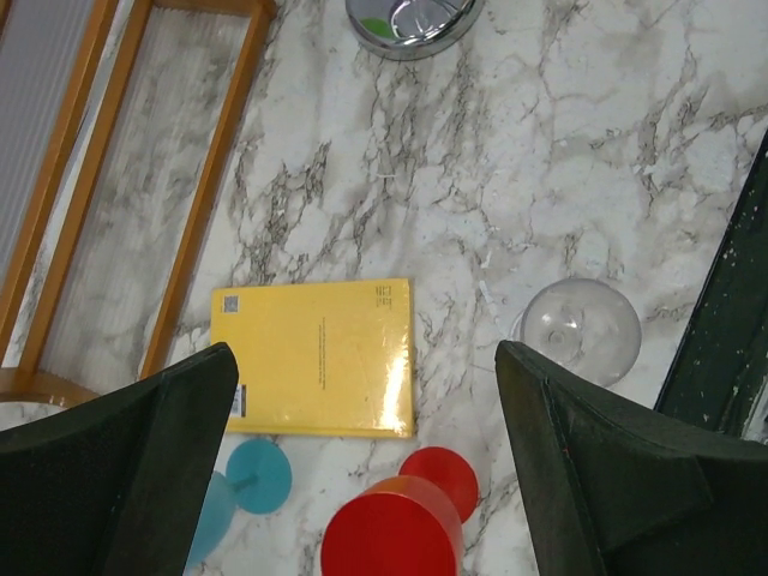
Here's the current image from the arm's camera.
[request] How far should the hand move laterally to line up with the yellow book @ x=324, y=354? [centimeters]
[reply] 5.3 cm to the left
[request] Given the gripper's current pointing direction, how far ahead of the fingertips is the yellow book @ x=324, y=354? [centimeters]
[reply] about 16.7 cm
